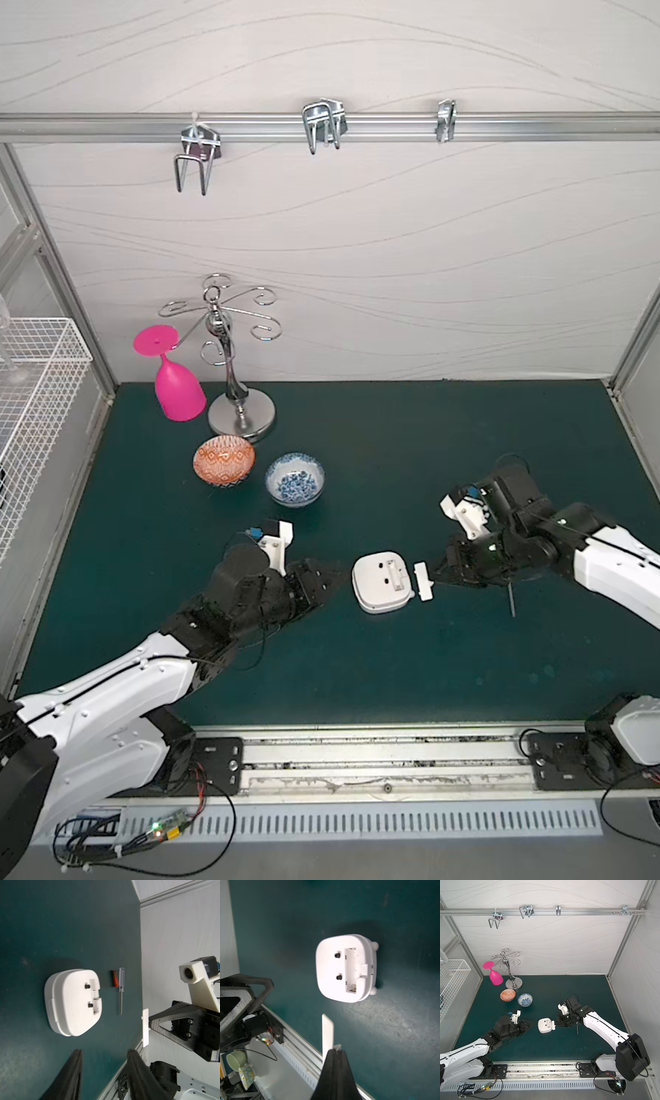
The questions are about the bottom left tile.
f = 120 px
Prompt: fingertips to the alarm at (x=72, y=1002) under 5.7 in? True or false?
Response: true

